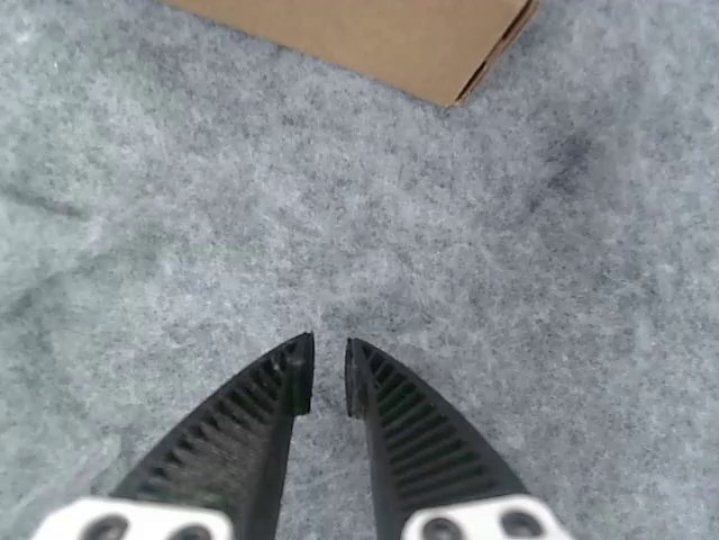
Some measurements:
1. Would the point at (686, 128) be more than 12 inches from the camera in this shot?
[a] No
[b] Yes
a
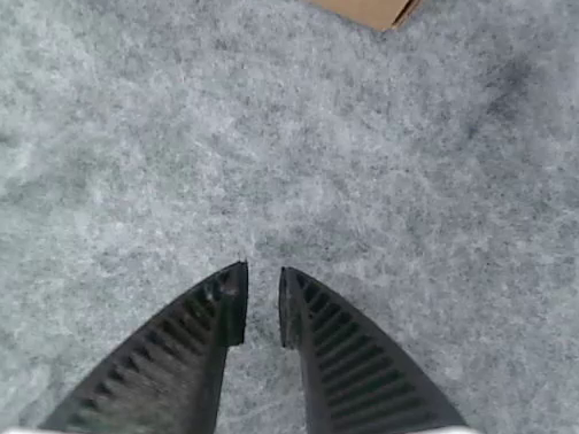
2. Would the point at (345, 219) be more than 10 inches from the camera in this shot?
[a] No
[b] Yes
a
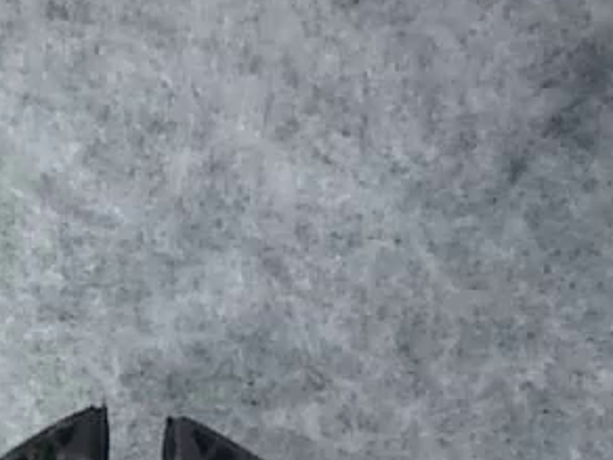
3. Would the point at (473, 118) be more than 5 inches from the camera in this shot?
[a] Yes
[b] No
a
